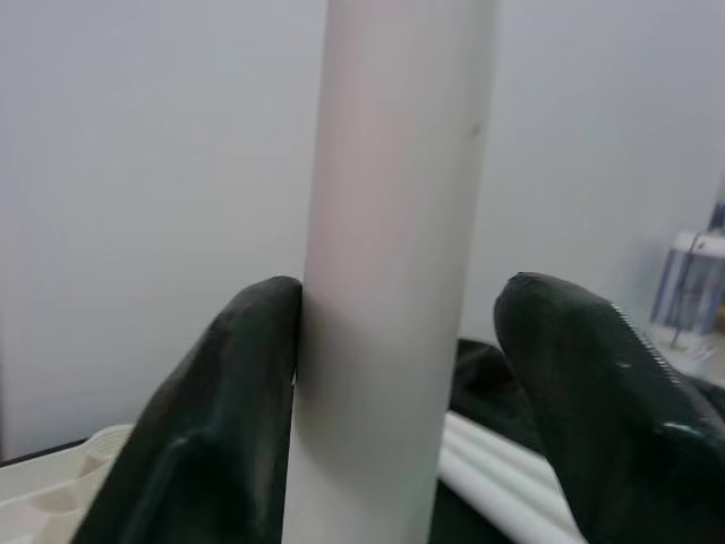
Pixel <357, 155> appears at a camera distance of 85 mm.
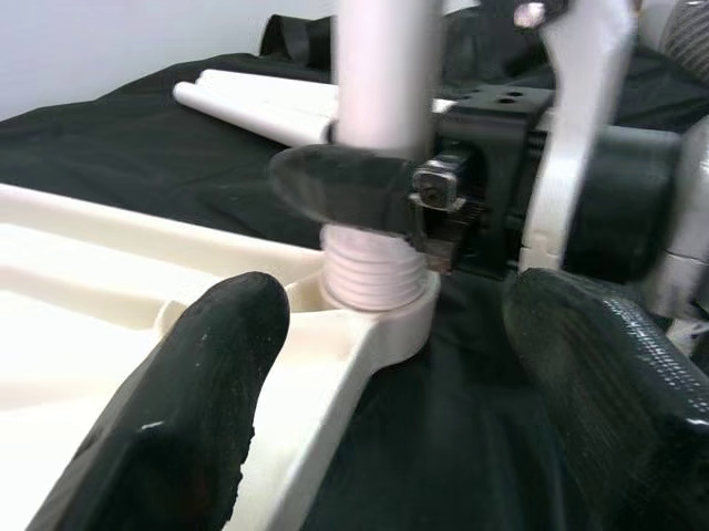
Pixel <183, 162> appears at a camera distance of 380 mm.
